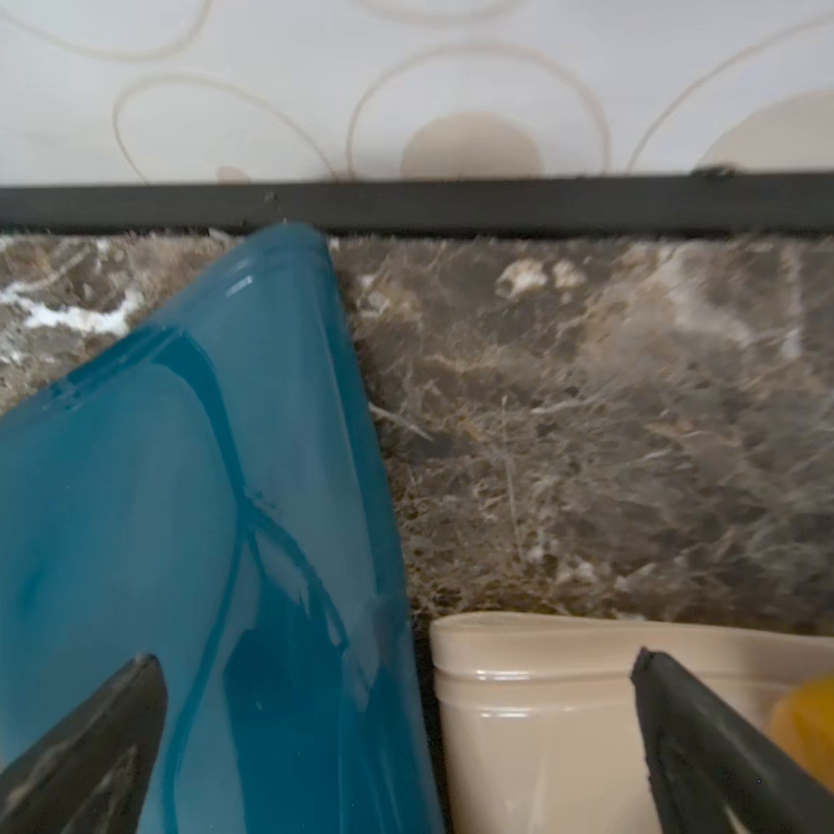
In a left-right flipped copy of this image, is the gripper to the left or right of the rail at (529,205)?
right
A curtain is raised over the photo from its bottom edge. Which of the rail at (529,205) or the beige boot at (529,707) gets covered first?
the beige boot
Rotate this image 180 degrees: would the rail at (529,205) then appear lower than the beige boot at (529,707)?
yes
